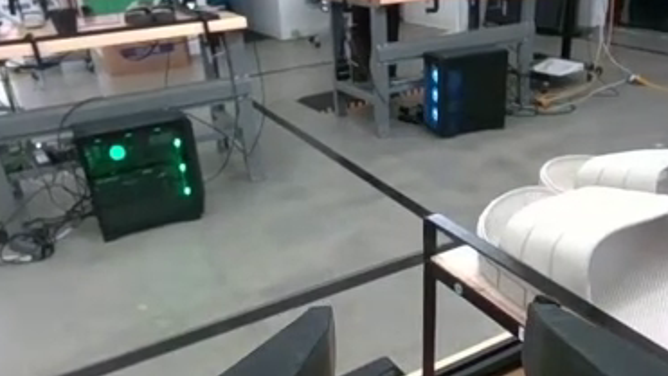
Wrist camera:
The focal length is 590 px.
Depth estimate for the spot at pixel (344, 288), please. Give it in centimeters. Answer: Its depth is about 224.3 cm.
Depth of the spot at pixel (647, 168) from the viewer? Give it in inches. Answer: It's about 14.1 in away.
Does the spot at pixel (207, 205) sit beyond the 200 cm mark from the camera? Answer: Yep
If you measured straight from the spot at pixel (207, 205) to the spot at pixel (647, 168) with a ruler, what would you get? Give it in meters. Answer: I get 2.818 m.
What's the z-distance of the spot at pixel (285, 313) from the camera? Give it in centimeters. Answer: That's 212.3 cm.
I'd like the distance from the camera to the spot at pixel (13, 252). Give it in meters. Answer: 2.725 m or so.
